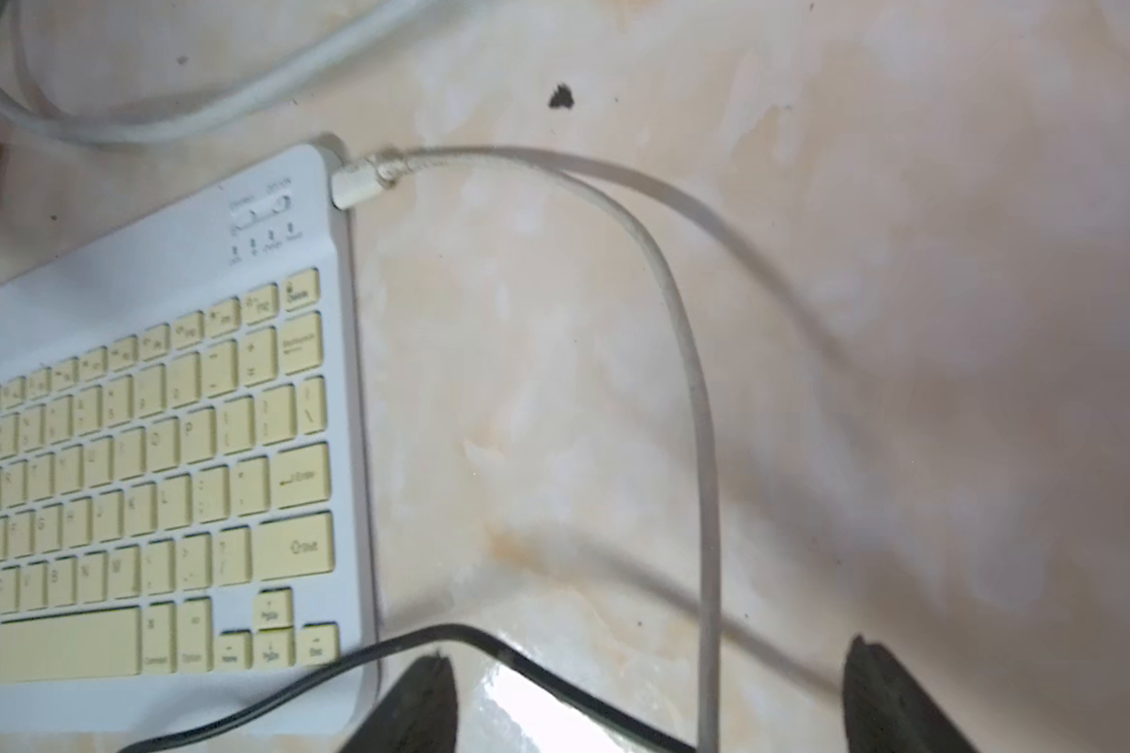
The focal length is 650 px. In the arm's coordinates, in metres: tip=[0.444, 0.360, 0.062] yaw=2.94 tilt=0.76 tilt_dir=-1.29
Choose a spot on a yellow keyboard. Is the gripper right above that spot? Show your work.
Yellow keyboard: pixel (134, 505)
Where the gripper would land: (736, 619)
Error right in the picture ≈ -0.202 m
Error up in the picture ≈ 0.015 m
Picture right, in the arm's axes = (cos(yaw), sin(yaw)) = (cos(2.94), sin(2.94)) = (-0.980, 0.200)
Picture up, in the arm's axes = (-sin(yaw), cos(yaw)) = (-0.200, -0.980)
Move = error right × picture right + error up × picture up = -0.202 × (-0.980, 0.200) + 0.015 × (-0.200, -0.980) = (0.195, -0.055) m
Target = tip + move = (0.444, 0.360) + (0.195, -0.055) = (0.639, 0.305) m
Length of the move = √(0.195² + (-0.055)²) = 0.203 m
Lined up (within 0.02 m)? 0.203 ≥ 0.02, so no
